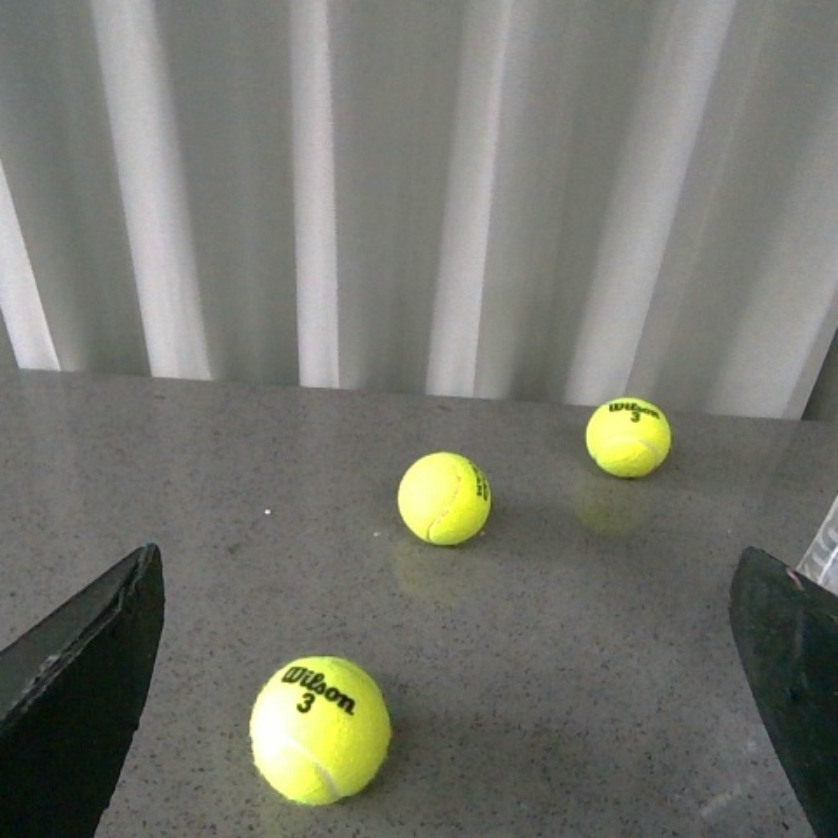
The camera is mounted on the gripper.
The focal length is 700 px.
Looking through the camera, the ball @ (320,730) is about 0.314 meters away.
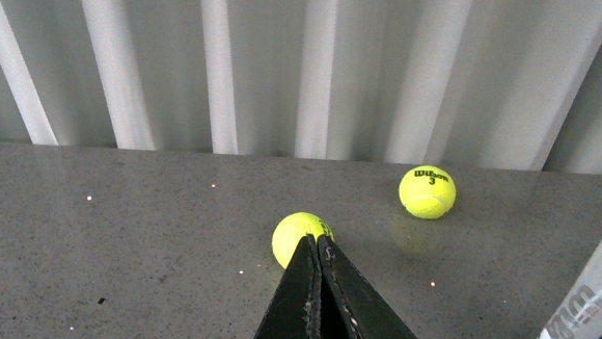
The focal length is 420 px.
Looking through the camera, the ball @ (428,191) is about 0.513 meters away.
